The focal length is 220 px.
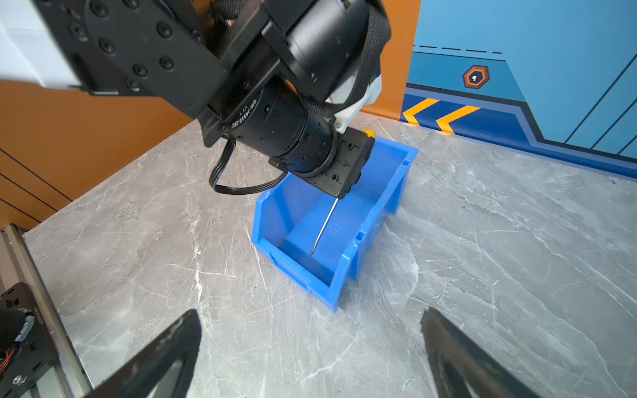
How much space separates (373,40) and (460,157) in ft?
1.46

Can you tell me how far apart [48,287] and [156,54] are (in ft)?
1.80

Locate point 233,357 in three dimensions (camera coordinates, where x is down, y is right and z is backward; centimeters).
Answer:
(20.7, -10.5, -29.7)

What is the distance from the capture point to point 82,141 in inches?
22.35

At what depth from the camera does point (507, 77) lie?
1.407ft

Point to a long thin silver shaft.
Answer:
(323, 227)

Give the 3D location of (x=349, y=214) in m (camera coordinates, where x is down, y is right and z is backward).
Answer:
(0.038, 0.069, -0.413)

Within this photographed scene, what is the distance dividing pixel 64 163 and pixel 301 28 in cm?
74.7

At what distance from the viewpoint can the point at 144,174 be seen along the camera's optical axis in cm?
57.1

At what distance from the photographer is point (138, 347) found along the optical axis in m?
0.32

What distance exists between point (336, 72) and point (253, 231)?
0.25m

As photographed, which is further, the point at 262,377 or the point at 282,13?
the point at 262,377

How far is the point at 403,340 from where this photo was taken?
0.935ft

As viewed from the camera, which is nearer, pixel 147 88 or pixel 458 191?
pixel 147 88

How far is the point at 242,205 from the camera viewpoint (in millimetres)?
465

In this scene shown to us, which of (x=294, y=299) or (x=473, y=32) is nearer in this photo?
(x=294, y=299)

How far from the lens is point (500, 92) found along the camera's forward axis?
0.45m

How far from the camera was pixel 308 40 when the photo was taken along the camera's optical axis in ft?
0.41
